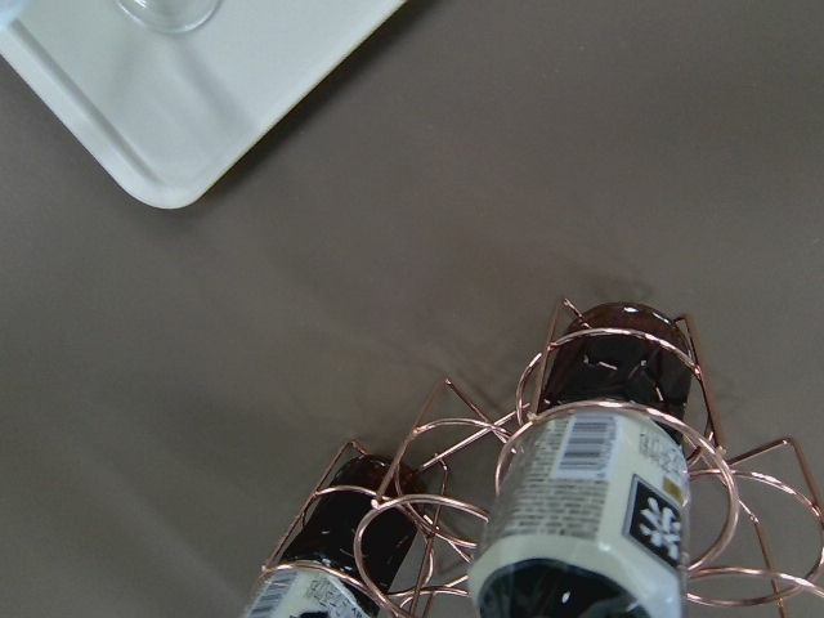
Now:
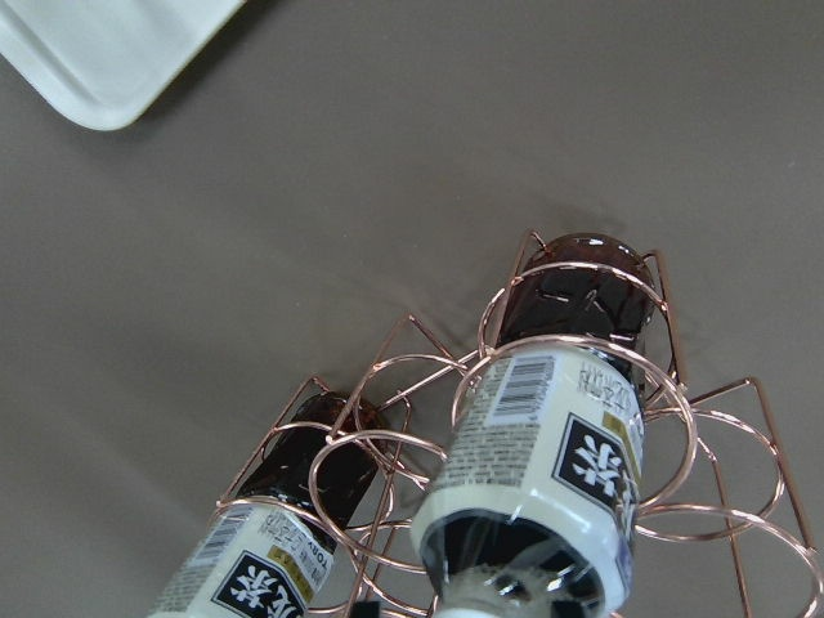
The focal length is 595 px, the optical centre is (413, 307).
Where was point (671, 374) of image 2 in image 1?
[708, 435]
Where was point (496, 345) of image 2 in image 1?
[537, 410]
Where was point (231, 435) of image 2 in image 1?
[269, 499]
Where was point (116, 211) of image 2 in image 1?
[172, 282]
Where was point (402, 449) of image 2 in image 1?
[440, 514]
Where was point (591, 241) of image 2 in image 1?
[626, 309]
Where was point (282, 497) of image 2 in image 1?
[326, 562]
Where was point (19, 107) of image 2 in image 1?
[89, 188]
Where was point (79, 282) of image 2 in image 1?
[131, 349]
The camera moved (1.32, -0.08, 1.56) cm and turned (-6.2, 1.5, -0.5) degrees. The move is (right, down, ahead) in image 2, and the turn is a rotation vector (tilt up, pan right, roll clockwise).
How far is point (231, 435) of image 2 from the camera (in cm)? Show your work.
In image 1: (269, 499)
Lens distortion: small
Without the rotation = (269, 499) rotated by (6.2, -1.5, 0.5) degrees = (255, 430)
Shift in x = 255 - 231 = 24 px
Pixels from centre = 255 - 413 = -158 px
Depth = (focal length * move right - pixels from centre * move ahead) / shift = (595 * 1.32 - (-158) * 1.56) / 24 = (785.4 - (-246.48)) / 24 = 1031.88 / 24 = 43.0 cm
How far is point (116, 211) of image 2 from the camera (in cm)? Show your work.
In image 1: (172, 282)
Lens distortion: small
Without the rotation = (172, 282) rotated by (6.2, -1.5, 0.5) degrees = (151, 214)
Shift in x = 151 - 116 = 35 px
Pixels from centre = 151 - 413 = -262 px
Depth = (focal length * move right - pixels from centre * move ahead) / shift = (595 * 1.32 - (-262) * 1.56) / 35 = (785.4 - (-408.72)) / 35 = 1194.12 / 35 = 34.1 cm
